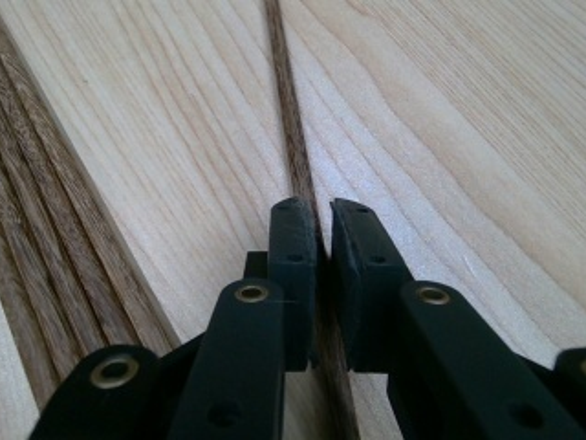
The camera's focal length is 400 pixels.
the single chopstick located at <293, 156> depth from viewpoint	13 centimetres
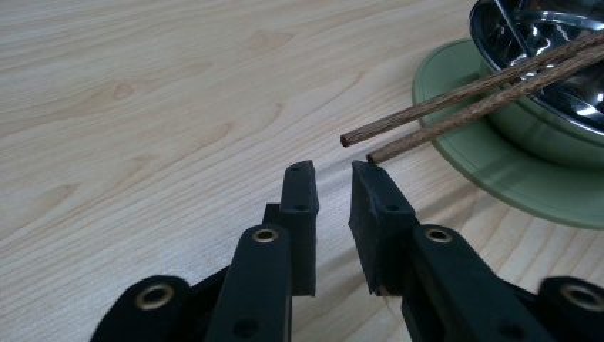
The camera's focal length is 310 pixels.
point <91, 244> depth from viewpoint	14 centimetres
